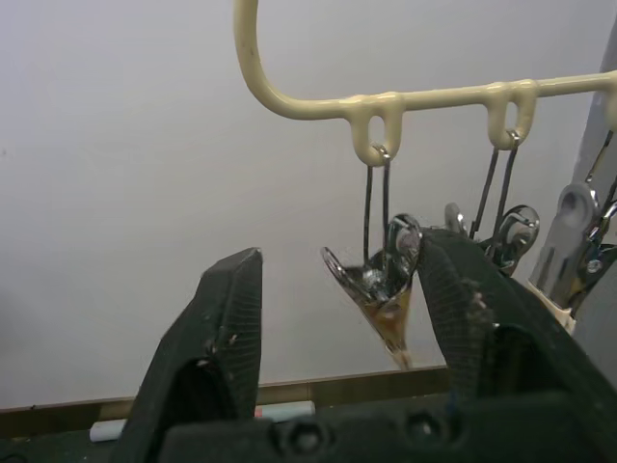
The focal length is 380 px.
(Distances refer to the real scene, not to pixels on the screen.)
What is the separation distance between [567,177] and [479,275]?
0.73 metres

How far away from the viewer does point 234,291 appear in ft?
0.26

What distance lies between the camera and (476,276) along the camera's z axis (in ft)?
0.25

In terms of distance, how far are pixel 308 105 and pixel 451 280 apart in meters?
0.08

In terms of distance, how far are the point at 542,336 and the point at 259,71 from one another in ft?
0.34

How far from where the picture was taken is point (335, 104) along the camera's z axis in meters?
0.14

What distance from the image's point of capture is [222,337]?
0.227 feet

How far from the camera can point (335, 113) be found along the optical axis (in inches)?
5.60

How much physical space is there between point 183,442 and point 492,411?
4.7cm

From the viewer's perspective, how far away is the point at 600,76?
0.15m

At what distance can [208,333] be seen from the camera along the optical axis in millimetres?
69

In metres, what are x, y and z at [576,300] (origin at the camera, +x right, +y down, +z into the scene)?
(0.171, 0.047, 0.246)

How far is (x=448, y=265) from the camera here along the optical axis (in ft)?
0.26

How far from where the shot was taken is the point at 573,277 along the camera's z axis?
0.24 metres

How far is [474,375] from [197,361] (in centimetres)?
5.0

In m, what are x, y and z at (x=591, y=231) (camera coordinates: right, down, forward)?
(0.163, 0.002, 0.222)

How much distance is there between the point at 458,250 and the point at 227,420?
60mm

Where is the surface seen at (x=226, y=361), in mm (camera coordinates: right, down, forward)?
(-16, 24, 69)
